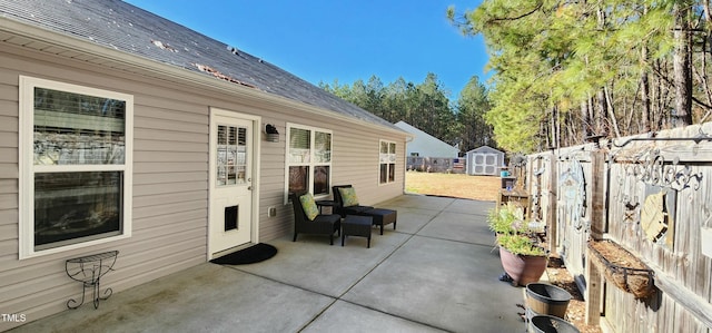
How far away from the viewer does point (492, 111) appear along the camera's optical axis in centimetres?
1475

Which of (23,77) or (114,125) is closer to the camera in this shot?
(23,77)

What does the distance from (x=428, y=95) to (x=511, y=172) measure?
21.6 metres

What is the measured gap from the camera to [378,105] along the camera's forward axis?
38188 millimetres

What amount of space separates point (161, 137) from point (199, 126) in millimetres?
549

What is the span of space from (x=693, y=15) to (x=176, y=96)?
5450 millimetres

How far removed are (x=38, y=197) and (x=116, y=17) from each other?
2894 millimetres

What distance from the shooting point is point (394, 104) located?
38281mm

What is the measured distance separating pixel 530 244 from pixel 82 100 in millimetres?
5118

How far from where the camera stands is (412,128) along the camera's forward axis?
2928 centimetres

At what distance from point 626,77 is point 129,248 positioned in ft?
19.2

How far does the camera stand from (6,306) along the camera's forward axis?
2609 millimetres

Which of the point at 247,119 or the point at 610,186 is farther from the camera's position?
the point at 247,119

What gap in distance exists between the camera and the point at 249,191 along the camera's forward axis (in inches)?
199

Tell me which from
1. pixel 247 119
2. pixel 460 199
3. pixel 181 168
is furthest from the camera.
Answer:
pixel 460 199

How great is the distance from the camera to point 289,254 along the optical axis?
15.5 feet

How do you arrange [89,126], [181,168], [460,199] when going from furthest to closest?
[460,199] > [181,168] > [89,126]

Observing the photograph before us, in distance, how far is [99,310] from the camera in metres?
2.96

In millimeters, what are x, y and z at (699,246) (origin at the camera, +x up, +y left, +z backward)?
(-396, -1698, -1527)

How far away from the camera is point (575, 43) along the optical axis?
306 cm

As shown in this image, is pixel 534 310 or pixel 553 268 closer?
pixel 534 310

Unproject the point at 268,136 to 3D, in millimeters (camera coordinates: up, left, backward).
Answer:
(509, 1481, -5234)

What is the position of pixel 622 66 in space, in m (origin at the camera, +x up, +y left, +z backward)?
(1.02, -2.72, -3.15)
